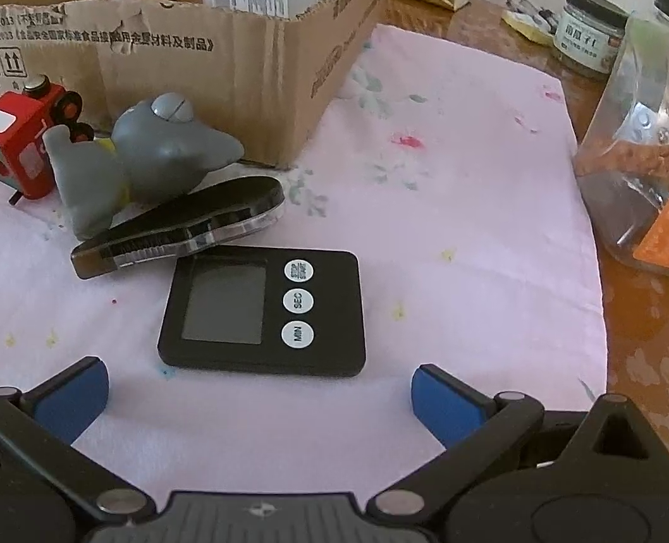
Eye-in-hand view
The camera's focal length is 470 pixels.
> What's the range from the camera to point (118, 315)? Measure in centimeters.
Its depth is about 15.7 cm.
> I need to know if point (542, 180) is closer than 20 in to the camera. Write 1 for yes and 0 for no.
1
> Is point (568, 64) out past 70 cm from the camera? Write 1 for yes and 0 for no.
0
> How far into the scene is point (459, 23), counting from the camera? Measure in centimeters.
42.6 cm.
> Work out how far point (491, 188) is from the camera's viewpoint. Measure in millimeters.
The camera is 236 mm from point (491, 188).
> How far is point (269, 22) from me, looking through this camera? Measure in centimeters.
It's 16.0 cm away.
